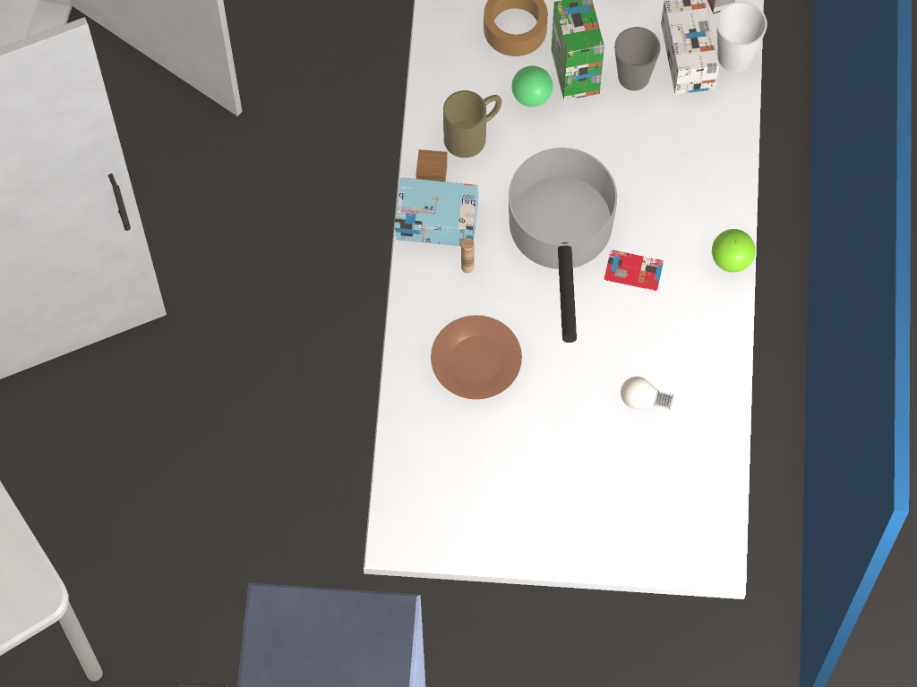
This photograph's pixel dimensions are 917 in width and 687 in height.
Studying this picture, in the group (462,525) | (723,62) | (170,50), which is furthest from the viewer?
(170,50)

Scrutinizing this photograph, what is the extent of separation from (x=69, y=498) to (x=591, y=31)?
51.62 inches

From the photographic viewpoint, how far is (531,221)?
415.6 cm

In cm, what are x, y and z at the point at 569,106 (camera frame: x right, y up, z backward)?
(18.1, 38.5, -424.0)

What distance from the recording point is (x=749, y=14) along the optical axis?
4.205 metres

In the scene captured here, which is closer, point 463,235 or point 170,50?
point 463,235

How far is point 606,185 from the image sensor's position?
4.124 meters

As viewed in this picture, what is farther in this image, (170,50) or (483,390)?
(170,50)

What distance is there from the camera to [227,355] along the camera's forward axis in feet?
15.656

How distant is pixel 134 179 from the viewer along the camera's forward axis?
4911 millimetres

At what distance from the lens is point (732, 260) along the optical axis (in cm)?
407.6

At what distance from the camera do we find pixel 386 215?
4880 millimetres

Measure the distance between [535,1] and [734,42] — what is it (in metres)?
0.335

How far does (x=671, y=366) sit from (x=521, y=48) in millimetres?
596

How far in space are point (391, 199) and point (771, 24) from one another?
819mm

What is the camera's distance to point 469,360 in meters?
4.065

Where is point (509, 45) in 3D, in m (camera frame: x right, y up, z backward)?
(0.082, 0.485, -4.243)

